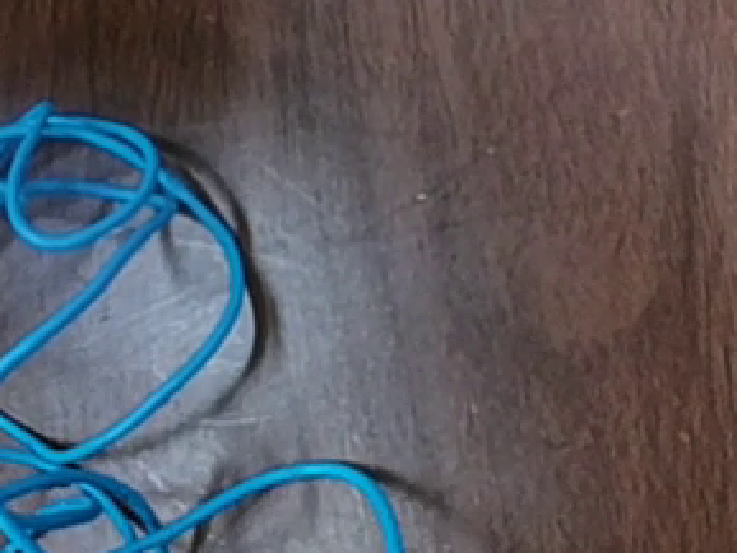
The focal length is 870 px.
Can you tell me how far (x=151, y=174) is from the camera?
0.122m

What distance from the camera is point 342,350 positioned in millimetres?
116

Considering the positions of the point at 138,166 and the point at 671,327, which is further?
the point at 138,166

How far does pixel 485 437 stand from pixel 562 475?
11mm

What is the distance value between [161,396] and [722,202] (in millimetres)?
80

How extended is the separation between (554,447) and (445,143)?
4.3 centimetres

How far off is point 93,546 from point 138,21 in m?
0.084

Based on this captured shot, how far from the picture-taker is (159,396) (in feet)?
0.390

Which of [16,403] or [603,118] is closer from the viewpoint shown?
[603,118]

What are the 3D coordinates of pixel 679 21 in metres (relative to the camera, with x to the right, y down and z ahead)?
(0.042, -0.034, 0.108)

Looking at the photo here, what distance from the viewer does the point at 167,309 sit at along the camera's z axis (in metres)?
0.126

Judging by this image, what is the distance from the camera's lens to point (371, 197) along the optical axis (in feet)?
0.387

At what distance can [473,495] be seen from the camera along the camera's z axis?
108 millimetres

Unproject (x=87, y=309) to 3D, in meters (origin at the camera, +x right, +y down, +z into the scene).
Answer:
(-0.044, 0.005, 0.130)

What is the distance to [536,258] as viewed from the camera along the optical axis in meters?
0.109

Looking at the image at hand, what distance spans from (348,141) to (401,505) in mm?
50

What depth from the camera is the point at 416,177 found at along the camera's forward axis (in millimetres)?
116

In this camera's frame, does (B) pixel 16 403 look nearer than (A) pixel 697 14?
No

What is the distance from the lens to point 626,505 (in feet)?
0.333

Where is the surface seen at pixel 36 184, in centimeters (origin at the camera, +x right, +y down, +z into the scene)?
(-5.5, -1.5, 13.5)

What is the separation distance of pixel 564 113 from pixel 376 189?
27 mm
